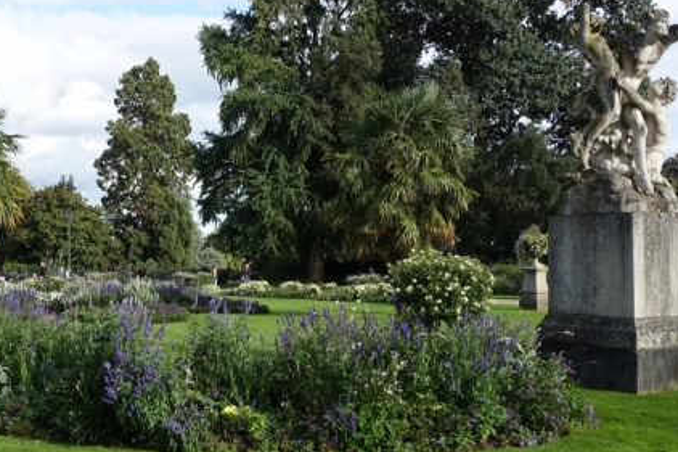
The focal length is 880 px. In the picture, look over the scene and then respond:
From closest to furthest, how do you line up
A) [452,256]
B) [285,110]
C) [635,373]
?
1. [635,373]
2. [452,256]
3. [285,110]

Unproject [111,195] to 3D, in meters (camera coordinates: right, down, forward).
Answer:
(-14.34, -1.95, 54.50)

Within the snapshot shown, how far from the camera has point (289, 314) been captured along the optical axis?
7592 mm

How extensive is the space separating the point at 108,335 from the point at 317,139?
28.9 meters

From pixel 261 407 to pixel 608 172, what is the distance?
493cm

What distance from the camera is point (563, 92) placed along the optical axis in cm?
3737

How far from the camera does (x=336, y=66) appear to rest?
36186 mm

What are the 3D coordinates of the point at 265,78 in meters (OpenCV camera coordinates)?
(-3.05, -6.09, 36.55)

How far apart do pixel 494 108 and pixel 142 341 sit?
32398mm

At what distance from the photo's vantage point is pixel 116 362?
6.81m

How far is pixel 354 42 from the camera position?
116ft

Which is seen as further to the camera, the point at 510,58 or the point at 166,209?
the point at 166,209

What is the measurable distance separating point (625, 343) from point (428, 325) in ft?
9.02

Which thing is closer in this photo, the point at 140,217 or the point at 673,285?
the point at 673,285

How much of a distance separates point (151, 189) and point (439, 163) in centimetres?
2981

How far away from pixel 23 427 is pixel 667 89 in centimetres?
796

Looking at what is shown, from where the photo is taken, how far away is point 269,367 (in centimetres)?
710

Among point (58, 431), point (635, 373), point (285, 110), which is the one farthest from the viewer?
point (285, 110)

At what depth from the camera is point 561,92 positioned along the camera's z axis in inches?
1471

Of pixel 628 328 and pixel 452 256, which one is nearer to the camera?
pixel 628 328

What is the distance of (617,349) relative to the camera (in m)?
9.32

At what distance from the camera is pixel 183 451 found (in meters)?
6.45

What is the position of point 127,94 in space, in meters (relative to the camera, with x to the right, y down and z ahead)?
(-13.44, -8.39, 55.28)
